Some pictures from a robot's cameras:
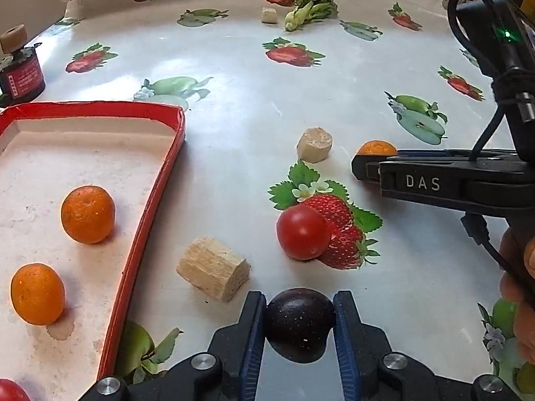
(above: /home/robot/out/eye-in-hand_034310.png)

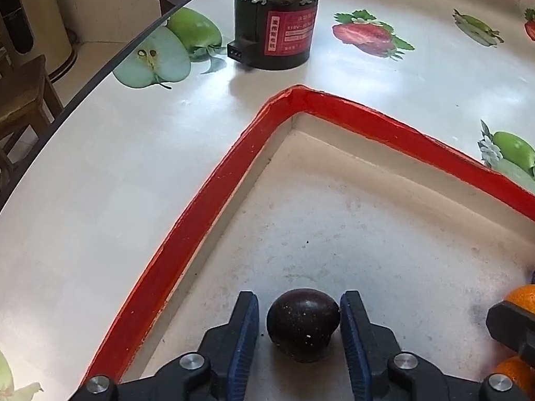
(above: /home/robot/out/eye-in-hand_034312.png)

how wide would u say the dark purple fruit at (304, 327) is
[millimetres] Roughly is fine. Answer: 25
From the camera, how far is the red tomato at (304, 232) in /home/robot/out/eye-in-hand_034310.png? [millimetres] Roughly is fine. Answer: 181
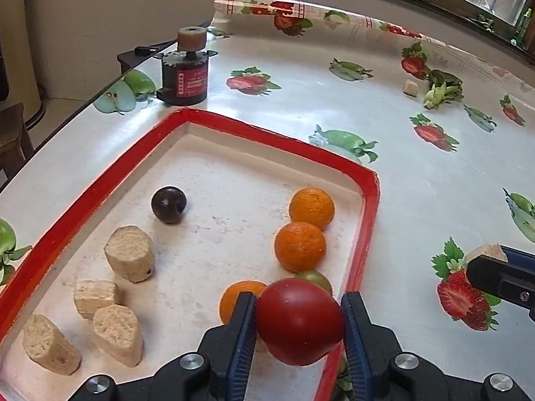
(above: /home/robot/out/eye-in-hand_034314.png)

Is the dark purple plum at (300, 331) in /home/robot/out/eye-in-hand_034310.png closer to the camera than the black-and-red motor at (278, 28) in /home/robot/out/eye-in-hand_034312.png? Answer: yes
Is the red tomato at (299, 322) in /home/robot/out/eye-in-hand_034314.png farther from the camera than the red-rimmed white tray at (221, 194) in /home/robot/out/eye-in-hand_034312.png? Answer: no
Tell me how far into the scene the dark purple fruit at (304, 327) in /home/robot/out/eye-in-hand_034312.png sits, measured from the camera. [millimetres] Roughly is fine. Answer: 105
